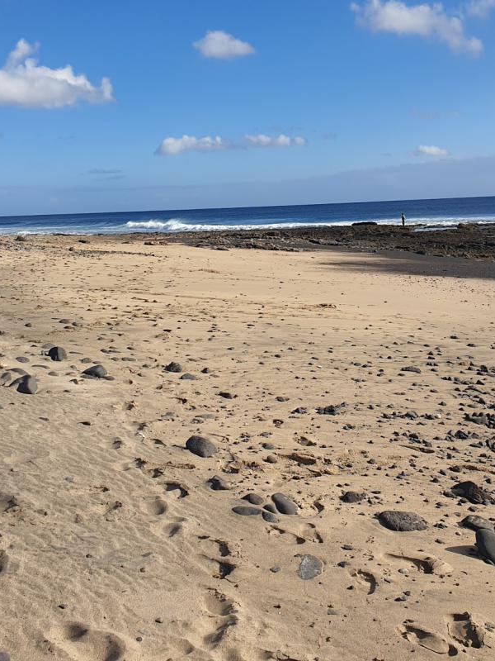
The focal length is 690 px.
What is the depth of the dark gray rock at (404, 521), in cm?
413.3
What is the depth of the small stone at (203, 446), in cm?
507.4
